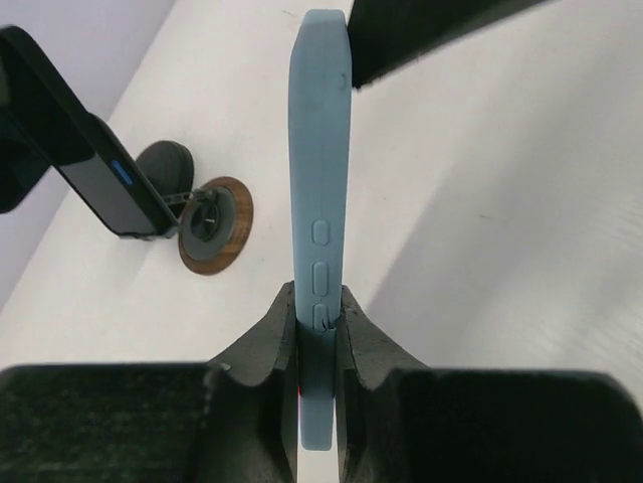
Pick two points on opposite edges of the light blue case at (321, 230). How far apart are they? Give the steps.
Real size: about 1.1 cm
Endpoints: (292, 230), (344, 230)
Apparent size = 344 - 292 = 52 px
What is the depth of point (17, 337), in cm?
53.4
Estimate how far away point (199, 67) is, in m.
0.457
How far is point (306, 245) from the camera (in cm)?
8.3
